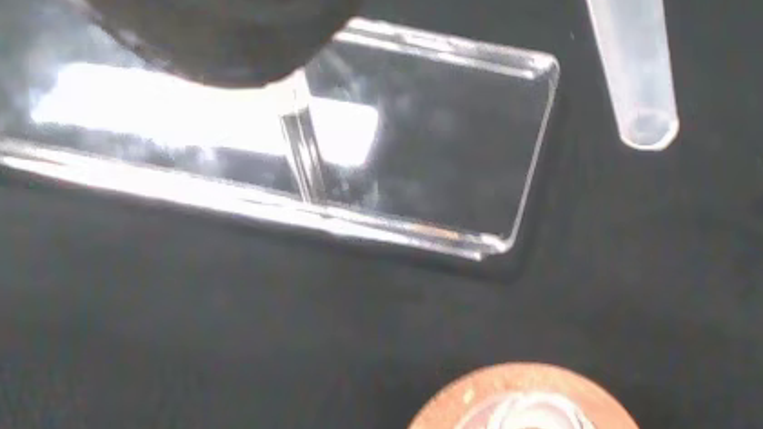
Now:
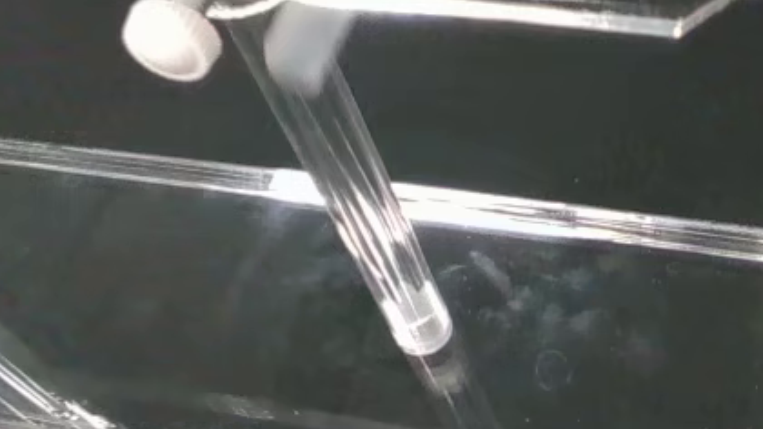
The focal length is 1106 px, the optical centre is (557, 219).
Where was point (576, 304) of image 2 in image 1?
[399, 91]
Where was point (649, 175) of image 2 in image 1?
[455, 13]
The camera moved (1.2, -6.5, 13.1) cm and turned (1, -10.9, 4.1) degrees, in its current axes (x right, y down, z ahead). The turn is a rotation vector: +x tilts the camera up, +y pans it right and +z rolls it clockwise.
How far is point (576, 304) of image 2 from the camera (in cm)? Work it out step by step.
Match in image 1: (399, 91)
Lens distortion: small
Corrected for the turn = (399, 91) rotated by (-1, 10.9, -4.1) degrees = (602, 116)
Parallax in y = 116 − 304 = -188 px
Pixels from centre = 116 − 219 = -103 px
Depth = (focal length × move down − pixels from centre × move ahead) / parallax = (1106 × (-6.5) − (-103) × 13.1) / (-188) = (-7189 − (-1349.3)) / (-188) = -5839.7 / (-188) = 31.1 cm
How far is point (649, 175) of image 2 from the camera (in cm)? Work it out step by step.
Match in image 1: (455, 13)
Lens distortion: small
Corrected for the turn = (455, 13) rotated by (-1, 10.9, -4.1) degrees = (652, 33)
Parallax in y = 33 − 175 = -142 px
Pixels from centre = 33 − 219 = -186 px
Depth = (focal length × move down − pixels from centre × move ahead) / parallax = (1106 × (-6.5) − (-186) × 13.1) / (-142) = (-7189 − (-2436.6)) / (-142) = -4752.4 / (-142) = 33.5 cm
